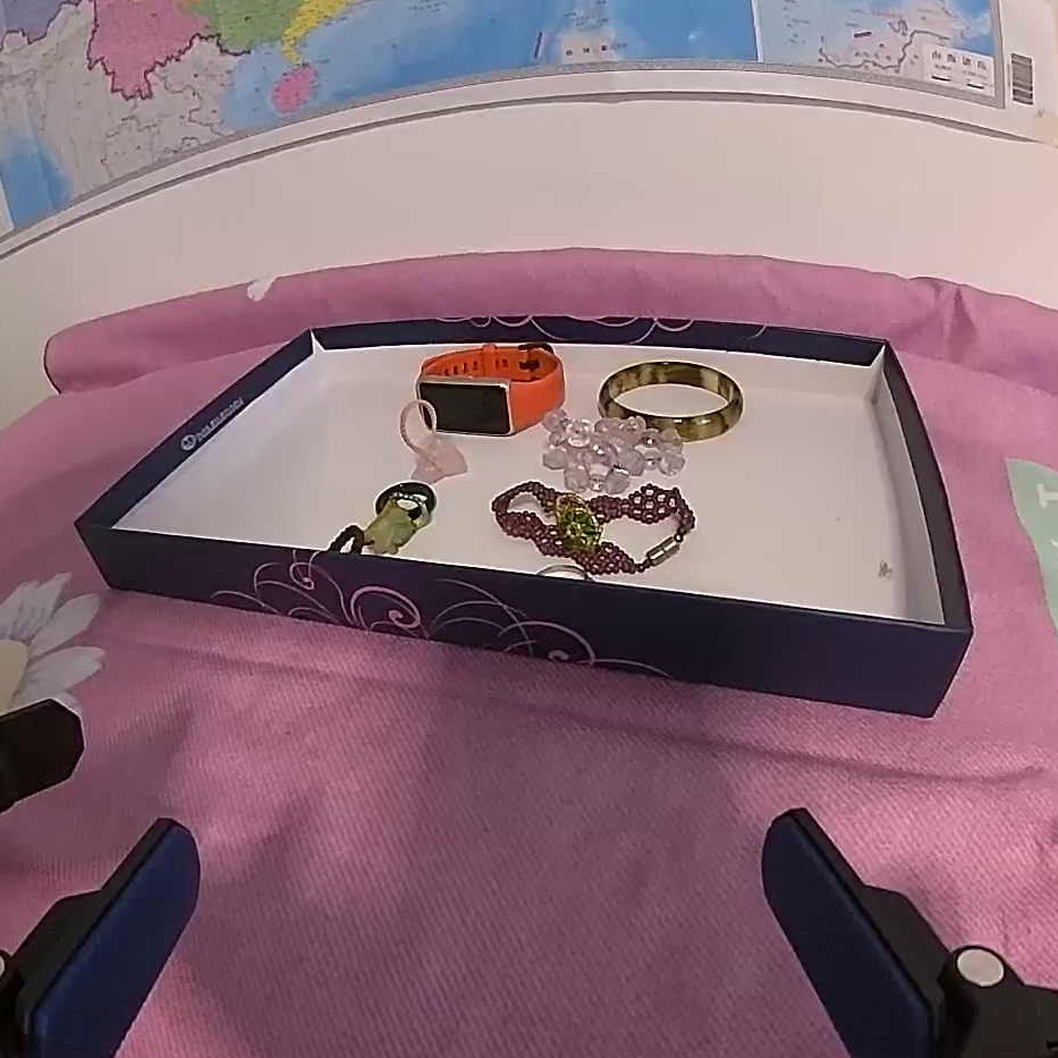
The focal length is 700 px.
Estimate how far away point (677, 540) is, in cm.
20.9
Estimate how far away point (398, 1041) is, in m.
0.121
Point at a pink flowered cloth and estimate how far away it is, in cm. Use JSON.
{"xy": [482, 1035], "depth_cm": 12.0}
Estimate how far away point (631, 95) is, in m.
0.281
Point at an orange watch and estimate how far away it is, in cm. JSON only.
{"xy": [482, 390], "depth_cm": 27.1}
